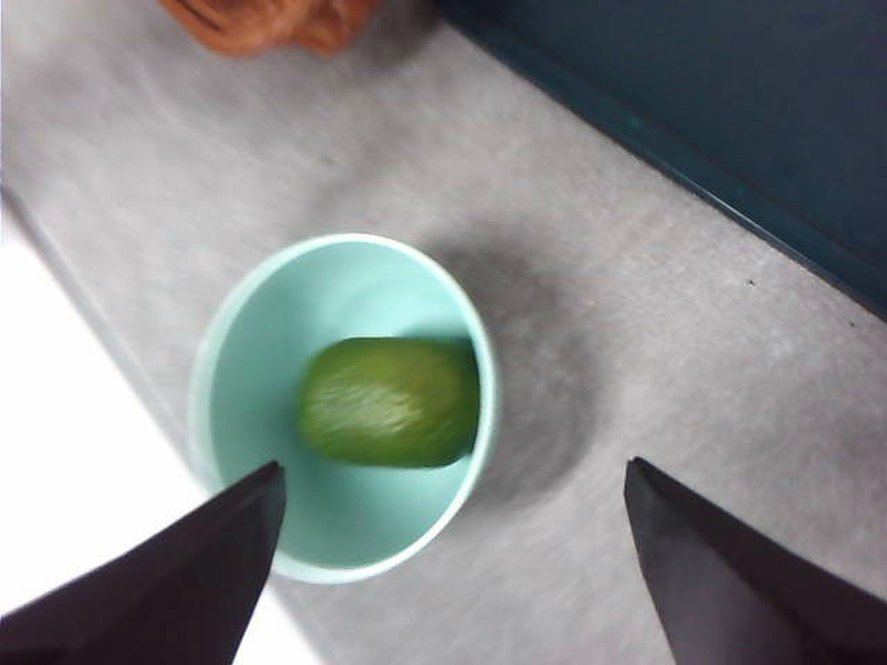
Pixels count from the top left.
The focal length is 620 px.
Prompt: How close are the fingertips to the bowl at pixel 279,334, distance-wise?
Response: 15.4 cm

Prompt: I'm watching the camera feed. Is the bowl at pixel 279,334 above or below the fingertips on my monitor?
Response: Above

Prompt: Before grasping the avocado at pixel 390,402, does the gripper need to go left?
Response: Yes

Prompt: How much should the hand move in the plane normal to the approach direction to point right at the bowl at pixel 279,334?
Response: Left: 7.2 cm, then down: 2.2 cm

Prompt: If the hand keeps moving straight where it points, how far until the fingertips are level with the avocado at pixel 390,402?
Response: 9.2 cm

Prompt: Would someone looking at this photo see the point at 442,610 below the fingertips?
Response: Yes

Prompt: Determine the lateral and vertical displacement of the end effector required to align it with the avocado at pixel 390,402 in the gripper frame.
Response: Left: 2.4 cm, then down: 3.1 cm

